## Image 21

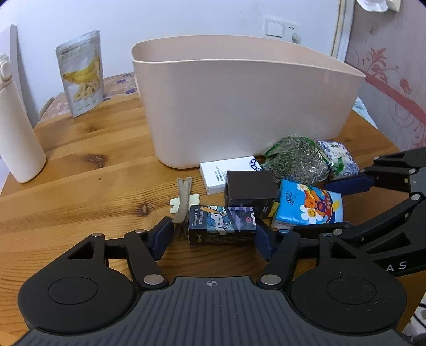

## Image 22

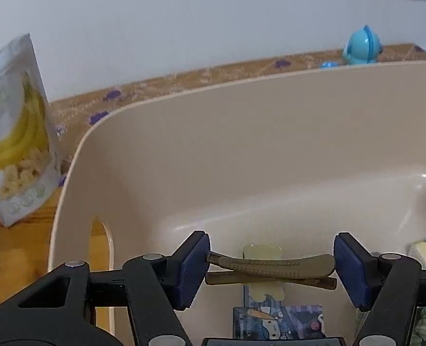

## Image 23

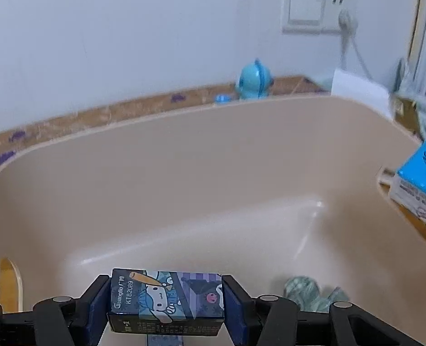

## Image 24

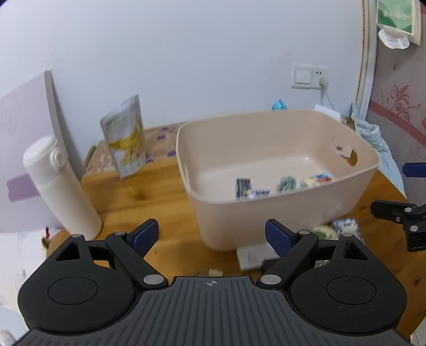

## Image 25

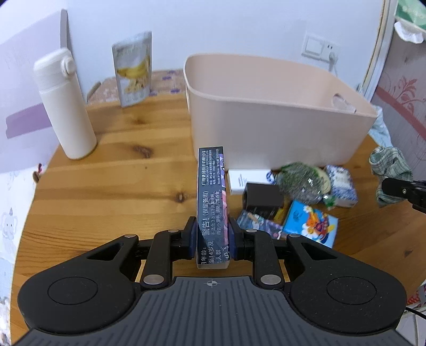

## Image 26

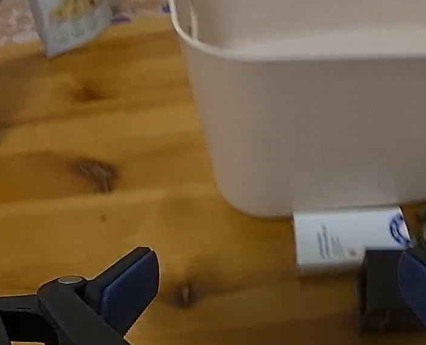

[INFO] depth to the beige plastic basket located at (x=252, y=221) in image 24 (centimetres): 21.3
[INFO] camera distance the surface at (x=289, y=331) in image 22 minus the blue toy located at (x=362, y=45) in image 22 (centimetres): -24.3
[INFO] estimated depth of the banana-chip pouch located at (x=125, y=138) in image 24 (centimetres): 38.3
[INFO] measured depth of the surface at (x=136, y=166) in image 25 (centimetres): 28.0
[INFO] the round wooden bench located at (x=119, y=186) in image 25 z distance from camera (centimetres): 25.4
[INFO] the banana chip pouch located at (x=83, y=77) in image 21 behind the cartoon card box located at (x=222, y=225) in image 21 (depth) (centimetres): 15.0
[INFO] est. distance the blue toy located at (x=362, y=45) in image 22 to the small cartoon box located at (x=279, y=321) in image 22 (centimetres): 38.1
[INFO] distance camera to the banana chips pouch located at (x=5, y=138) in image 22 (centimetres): 29.5
